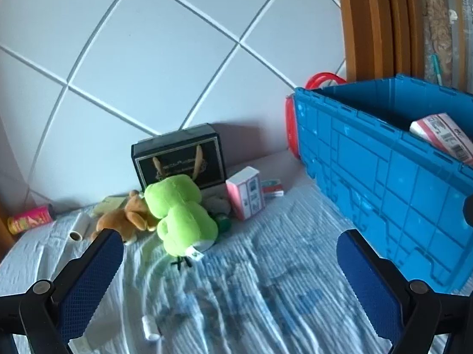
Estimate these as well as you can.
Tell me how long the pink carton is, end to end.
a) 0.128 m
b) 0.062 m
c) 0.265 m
a
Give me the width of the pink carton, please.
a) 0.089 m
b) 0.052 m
a
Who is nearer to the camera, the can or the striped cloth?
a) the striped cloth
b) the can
a
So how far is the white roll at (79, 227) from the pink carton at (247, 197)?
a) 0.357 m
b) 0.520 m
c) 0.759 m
b
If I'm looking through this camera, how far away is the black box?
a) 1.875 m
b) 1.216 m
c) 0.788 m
c
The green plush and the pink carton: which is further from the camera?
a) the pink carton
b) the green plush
a
